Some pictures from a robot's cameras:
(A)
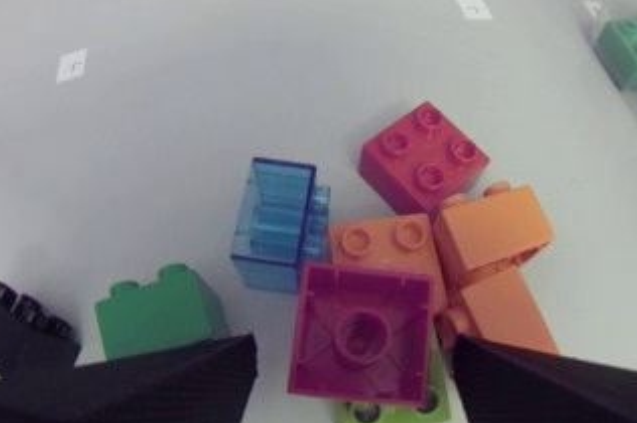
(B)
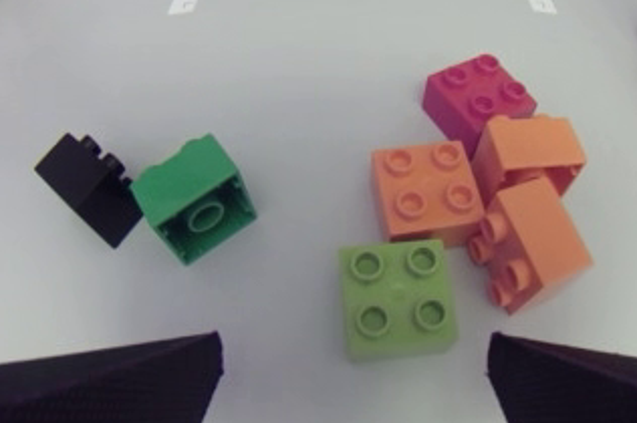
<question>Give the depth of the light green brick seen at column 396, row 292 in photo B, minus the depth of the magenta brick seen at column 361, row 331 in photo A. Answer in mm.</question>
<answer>21 mm.</answer>
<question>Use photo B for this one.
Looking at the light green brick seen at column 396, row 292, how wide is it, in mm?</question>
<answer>31 mm.</answer>
